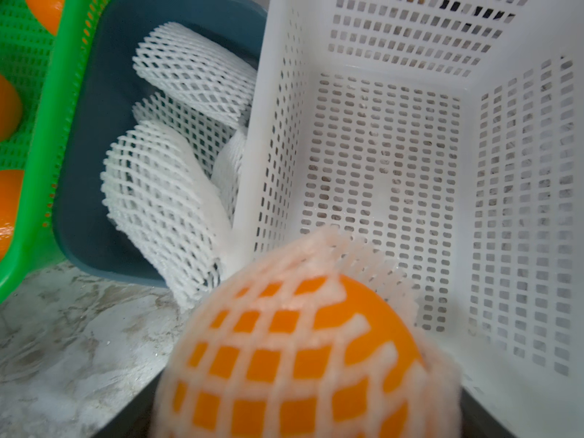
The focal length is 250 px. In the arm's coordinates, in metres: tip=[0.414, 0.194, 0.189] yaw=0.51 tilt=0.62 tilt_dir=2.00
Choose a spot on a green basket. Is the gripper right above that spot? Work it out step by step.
Green basket: at (29, 64)
Spot straight below the gripper: (295, 295)
Error right in the picture ≈ -0.287 m
Error up in the picture ≈ 0.224 m
Picture right, in the arm's axes = (cos(yaw), sin(yaw)) = (cos(0.51), sin(0.51)) = (0.873, 0.488)
Picture up, in the arm's axes = (-sin(yaw), cos(yaw)) = (-0.488, 0.873)
Move = error right × picture right + error up × picture up = -0.287 × (0.873, 0.488) + 0.224 × (-0.488, 0.873) = (-0.360, 0.055) m
Goal = tip + move = (0.414, 0.194) + (-0.360, 0.055) = (0.054, 0.249) m
Length of the move = √((-0.360)² + 0.055²) = 0.364 m
Lined up (within 0.02 m)? 0.364 ≥ 0.02, so no
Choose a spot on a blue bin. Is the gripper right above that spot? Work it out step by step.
Blue bin: at (98, 248)
Spot straight below the gripper: (295, 295)
Error right in the picture ≈ -0.173 m
Error up in the picture ≈ 0.042 m
Picture right, in the arm's axes = (cos(yaw), sin(yaw)) = (cos(0.51), sin(0.51)) = (0.873, 0.488)
Picture up, in the arm's axes = (-sin(yaw), cos(yaw)) = (-0.488, 0.873)
Move = error right × picture right + error up × picture up = -0.173 × (0.873, 0.488) + 0.042 × (-0.488, 0.873) = (-0.172, -0.048) m
Goal = tip + move = (0.414, 0.194) + (-0.172, -0.048) = (0.242, 0.146) m
Length of the move = √((-0.172)² + (-0.048)²) = 0.179 m
Lined up (within 0.02 m)? 0.179 ≥ 0.02, so no
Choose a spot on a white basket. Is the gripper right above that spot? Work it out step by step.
White basket: at (429, 128)
Spot straight below the gripper: (295, 295)
Error right in the picture ≈ 0.156 m
Error up in the picture ≈ 0.178 m
Picture right, in the arm's axes = (cos(yaw), sin(yaw)) = (cos(0.51), sin(0.51)) = (0.873, 0.488)
Picture up, in the arm's axes = (-sin(yaw), cos(yaw)) = (-0.488, 0.873)
Move = error right × picture right + error up × picture up = 0.156 × (0.873, 0.488) + 0.178 × (-0.488, 0.873) = (0.049, 0.232) m
Goal = tip + move = (0.414, 0.194) + (0.049, 0.232) = (0.463, 0.426) m
Length of the move = √(0.049² + 0.232²) = 0.237 m
Lined up (within 0.02 m)? 0.237 ≥ 0.02, so no
